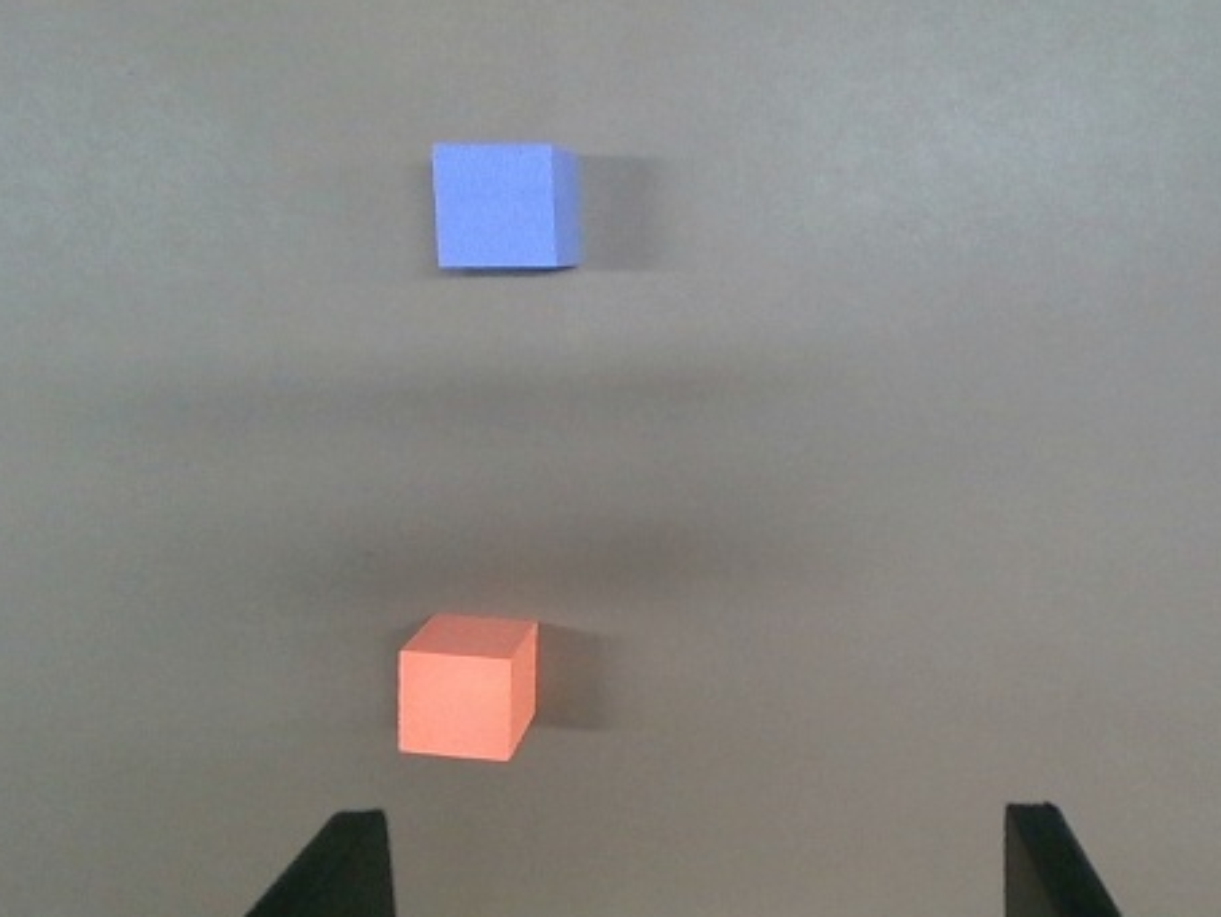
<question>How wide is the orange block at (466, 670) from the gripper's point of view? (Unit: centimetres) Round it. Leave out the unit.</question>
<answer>7</answer>
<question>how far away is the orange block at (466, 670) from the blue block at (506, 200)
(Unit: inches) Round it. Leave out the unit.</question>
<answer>10</answer>
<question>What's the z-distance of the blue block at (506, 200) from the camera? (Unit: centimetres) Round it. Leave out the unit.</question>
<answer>51</answer>
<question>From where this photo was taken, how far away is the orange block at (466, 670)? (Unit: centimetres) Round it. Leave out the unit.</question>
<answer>56</answer>
